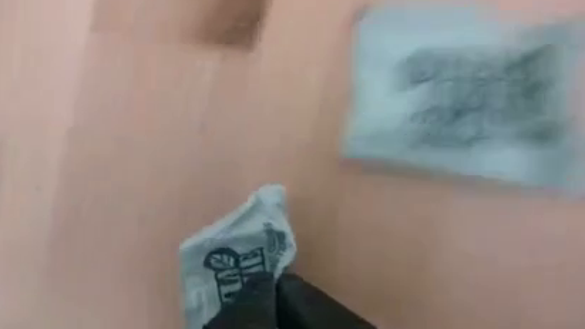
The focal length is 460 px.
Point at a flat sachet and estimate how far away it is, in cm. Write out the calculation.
Position in the image: (476, 96)
Edge pixels: (350, 75), (577, 106)
Span in the image = sqrt((577 - 350)^2 + (106 - 75)^2) = 229 px
Real span ≈ 4.8 cm
Distance = focal length * real span / span in the image = 460 * 4.8 / 229 = 9.6 cm
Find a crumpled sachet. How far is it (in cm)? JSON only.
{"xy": [232, 261], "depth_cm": 11.4}
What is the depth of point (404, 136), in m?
0.101
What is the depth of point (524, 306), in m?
0.101
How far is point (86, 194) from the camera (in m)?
0.130
